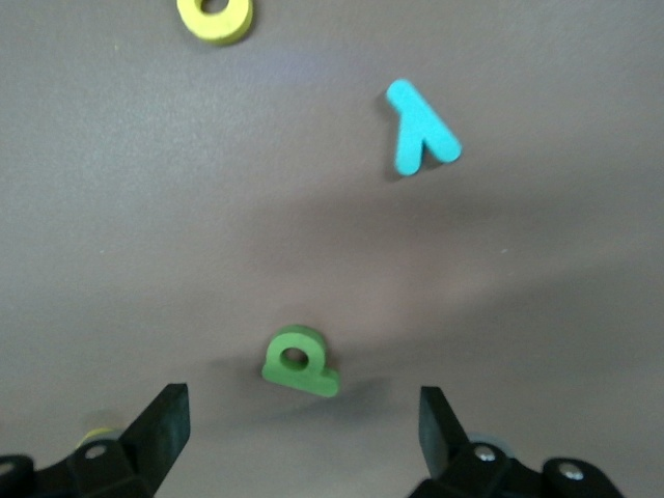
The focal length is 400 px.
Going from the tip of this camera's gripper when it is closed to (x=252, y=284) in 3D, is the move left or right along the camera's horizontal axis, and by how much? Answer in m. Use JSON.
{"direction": "left", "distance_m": 0.023}

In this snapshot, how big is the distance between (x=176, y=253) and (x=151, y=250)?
1.0cm

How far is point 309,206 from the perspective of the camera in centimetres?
15.6

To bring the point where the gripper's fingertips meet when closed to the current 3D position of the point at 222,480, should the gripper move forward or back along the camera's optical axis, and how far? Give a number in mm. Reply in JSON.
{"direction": "forward", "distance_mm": 20}

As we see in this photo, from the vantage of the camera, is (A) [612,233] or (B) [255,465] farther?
(B) [255,465]

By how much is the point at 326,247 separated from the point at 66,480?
0.10 metres

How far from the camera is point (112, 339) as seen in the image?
0.17 m

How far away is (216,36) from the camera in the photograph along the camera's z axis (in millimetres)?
137

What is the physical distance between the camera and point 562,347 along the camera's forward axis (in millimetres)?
167

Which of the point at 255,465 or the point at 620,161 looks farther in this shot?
the point at 255,465

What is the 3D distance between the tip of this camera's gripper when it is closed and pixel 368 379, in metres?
0.03

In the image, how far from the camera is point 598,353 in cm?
16.7

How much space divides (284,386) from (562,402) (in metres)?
0.12

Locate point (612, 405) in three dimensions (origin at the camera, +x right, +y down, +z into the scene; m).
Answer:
(0.120, 0.067, 0.172)

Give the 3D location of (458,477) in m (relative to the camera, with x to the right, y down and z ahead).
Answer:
(0.030, 0.054, 0.095)

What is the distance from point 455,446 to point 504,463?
0.01 metres

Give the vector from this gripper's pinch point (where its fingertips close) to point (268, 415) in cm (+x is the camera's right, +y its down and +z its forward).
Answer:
(-1.8, 1.3, 1.2)

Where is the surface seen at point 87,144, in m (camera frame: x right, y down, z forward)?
(-0.095, -0.041, 0.153)

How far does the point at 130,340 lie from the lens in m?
0.17

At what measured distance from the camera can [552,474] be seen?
0.315ft

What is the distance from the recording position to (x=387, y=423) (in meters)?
0.18

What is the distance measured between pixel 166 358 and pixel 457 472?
12.6 cm

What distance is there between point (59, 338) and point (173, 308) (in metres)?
0.05

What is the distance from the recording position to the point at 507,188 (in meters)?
0.15
